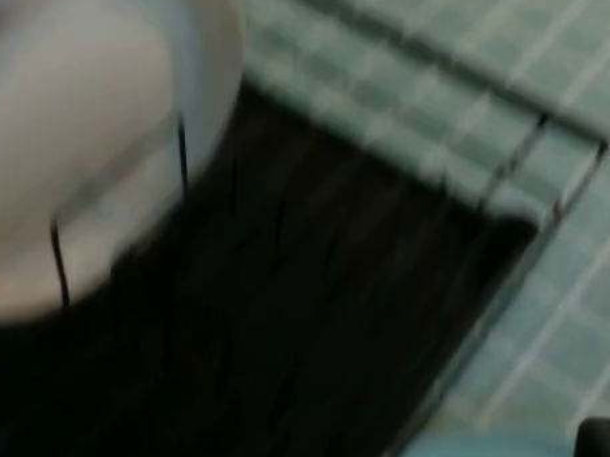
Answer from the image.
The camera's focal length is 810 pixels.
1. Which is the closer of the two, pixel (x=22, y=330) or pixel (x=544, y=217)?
pixel (x=22, y=330)
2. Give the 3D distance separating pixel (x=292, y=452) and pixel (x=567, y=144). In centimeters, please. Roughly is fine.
33
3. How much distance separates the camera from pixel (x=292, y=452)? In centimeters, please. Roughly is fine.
44
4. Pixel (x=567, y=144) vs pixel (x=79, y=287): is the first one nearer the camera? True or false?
False.
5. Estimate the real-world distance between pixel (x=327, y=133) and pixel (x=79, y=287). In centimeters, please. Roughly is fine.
21
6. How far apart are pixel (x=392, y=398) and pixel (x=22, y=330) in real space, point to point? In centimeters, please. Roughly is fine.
21
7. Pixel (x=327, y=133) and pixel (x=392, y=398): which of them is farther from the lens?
pixel (x=327, y=133)
